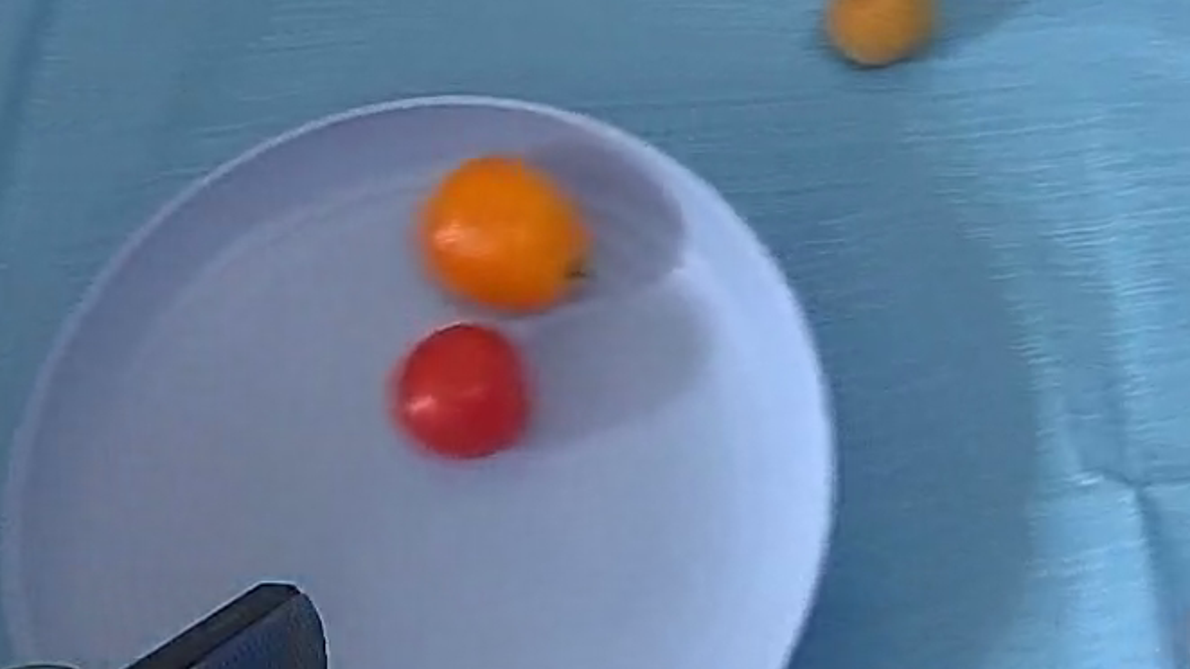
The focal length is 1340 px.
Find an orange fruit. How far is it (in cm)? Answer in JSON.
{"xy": [500, 232], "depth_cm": 29.8}
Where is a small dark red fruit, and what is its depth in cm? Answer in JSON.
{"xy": [461, 394], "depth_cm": 28.5}
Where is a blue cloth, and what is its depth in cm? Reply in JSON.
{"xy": [1149, 313], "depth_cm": 30.5}
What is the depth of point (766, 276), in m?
0.29
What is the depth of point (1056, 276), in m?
0.31
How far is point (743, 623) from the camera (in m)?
0.27
